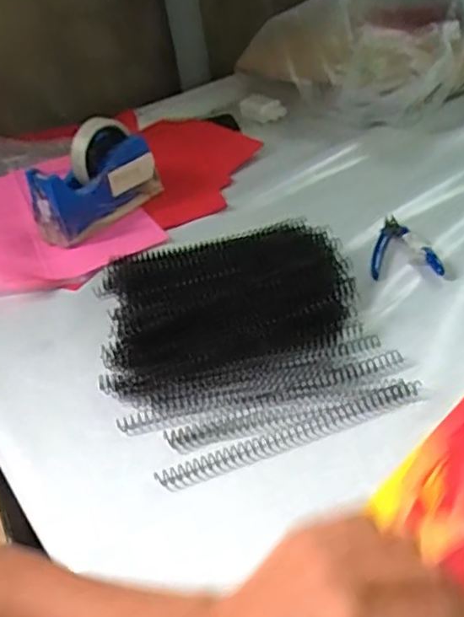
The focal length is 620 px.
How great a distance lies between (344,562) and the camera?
0.832 feet

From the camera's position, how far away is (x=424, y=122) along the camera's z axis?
35.15 inches

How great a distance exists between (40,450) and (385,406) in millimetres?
285

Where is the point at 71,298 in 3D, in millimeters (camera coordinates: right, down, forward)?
(-169, -10, 664)

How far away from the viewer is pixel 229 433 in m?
0.495

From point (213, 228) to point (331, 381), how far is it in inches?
10.41

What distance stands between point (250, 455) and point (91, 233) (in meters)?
0.388

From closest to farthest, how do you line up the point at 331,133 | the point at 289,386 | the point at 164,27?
the point at 289,386 < the point at 331,133 < the point at 164,27

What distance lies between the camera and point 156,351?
1.777 ft

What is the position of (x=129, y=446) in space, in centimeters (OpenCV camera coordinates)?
(-8.2, 11.1, 49.8)

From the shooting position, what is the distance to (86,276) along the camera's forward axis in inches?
27.18

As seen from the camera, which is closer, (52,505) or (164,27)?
(52,505)

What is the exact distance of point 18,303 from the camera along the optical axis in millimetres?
676

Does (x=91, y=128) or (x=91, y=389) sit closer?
(x=91, y=389)

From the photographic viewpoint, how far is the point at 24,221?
755 millimetres

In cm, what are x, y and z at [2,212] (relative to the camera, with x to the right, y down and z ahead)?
(-27.6, -11.5, 76.2)

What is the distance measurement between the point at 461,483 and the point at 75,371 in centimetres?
34.9

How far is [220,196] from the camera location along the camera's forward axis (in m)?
0.776

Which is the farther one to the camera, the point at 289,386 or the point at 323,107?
the point at 323,107

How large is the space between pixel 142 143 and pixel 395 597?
659mm

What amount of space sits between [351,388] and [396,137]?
446 mm

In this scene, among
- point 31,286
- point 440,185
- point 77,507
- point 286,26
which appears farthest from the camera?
point 286,26

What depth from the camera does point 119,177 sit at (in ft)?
2.498
